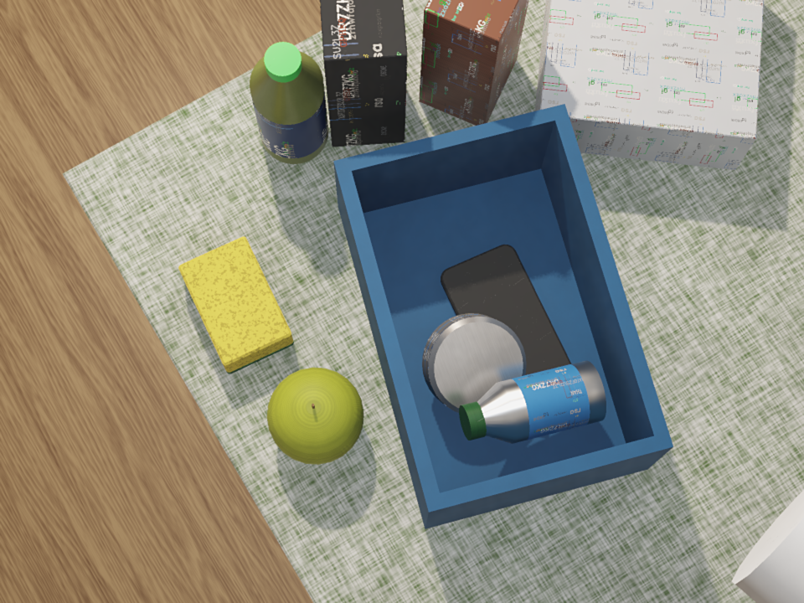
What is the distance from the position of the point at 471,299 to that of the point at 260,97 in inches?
10.09

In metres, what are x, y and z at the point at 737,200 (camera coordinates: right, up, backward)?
(0.305, 0.092, -1.348)

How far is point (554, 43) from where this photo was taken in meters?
1.299

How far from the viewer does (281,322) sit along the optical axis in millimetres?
1275

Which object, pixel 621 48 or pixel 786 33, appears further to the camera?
pixel 786 33

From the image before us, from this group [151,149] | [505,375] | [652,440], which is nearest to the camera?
[652,440]

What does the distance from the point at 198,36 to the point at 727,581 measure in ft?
4.093

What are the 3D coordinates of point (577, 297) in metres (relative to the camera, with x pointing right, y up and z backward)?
(0.156, 0.003, -1.320)

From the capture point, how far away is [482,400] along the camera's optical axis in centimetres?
121.7

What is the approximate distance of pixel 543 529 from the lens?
126.9 cm

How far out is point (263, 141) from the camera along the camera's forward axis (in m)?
1.339

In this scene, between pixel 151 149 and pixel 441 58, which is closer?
pixel 441 58

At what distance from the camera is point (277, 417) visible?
4.026 feet

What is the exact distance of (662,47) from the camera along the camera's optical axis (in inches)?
51.16

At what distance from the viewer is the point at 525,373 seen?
1.259 m

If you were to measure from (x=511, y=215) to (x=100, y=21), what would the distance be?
3.451 ft

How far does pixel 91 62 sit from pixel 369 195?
996 mm
